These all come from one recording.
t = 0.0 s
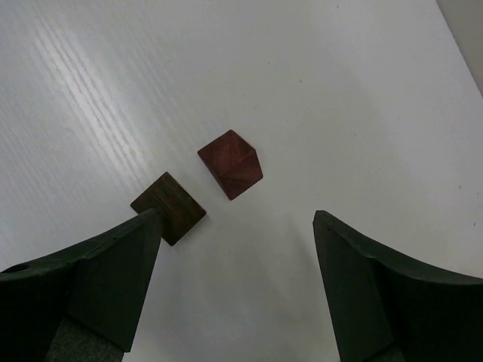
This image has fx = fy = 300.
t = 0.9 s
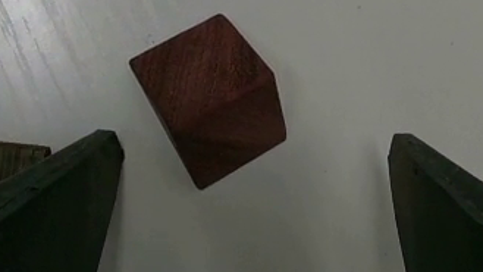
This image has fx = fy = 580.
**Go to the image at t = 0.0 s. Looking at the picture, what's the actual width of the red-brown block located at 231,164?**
It's about 3.1 centimeters across.

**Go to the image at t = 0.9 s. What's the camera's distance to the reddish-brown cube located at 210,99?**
Looks like 14.7 centimeters.

